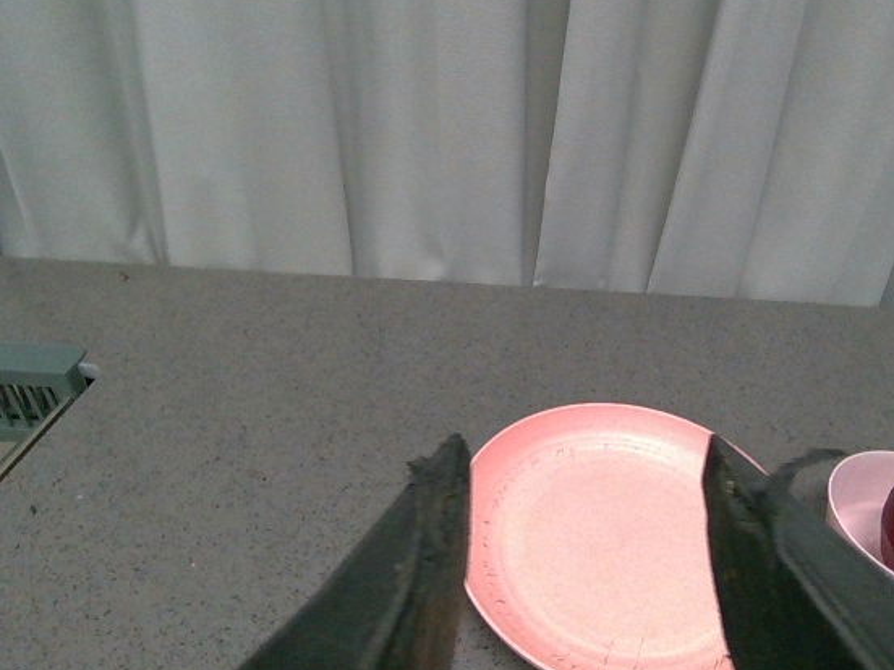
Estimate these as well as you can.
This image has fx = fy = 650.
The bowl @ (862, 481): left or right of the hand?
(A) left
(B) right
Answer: B
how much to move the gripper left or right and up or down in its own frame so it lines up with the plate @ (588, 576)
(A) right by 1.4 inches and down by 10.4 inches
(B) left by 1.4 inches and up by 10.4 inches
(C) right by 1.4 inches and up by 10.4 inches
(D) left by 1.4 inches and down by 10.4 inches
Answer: A
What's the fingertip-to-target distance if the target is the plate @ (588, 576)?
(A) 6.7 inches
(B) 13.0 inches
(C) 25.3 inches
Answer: B
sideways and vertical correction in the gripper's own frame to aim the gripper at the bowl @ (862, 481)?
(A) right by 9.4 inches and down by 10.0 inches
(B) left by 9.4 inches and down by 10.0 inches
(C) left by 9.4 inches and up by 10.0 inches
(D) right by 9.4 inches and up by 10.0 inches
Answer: A
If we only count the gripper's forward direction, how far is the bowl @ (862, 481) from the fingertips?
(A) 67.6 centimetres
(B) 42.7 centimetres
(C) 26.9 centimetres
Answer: C
